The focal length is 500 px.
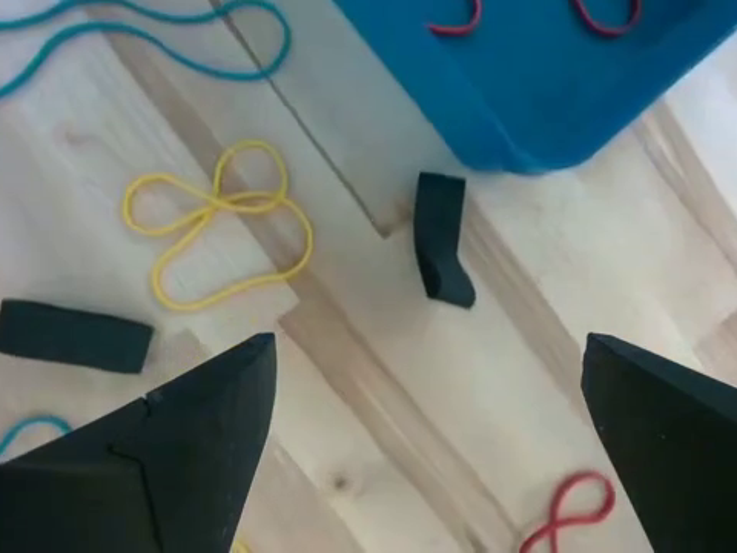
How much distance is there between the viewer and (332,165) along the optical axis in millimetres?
216

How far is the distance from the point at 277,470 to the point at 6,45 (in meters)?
0.206

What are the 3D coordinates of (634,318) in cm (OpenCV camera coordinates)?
(12.5, 2.0, 22.7)

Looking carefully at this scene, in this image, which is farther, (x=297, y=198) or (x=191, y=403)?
(x=297, y=198)

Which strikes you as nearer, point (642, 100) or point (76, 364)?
point (642, 100)

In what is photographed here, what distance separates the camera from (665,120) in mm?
227

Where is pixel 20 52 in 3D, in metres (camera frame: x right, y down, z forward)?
(-0.139, -0.090, 0.206)

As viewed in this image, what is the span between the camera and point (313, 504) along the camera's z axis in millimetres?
217

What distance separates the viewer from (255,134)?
0.213 metres

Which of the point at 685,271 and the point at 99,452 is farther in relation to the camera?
the point at 685,271

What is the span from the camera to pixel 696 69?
0.228 m

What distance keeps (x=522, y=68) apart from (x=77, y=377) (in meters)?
0.231

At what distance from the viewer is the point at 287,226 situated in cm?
21.4

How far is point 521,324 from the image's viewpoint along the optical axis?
0.223m

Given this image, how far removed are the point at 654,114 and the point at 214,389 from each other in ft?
0.775

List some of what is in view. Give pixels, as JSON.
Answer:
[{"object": "yellow band", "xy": [220, 217]}, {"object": "black band", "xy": [441, 254]}]

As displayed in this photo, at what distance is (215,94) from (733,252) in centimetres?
24.9

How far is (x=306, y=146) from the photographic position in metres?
0.214
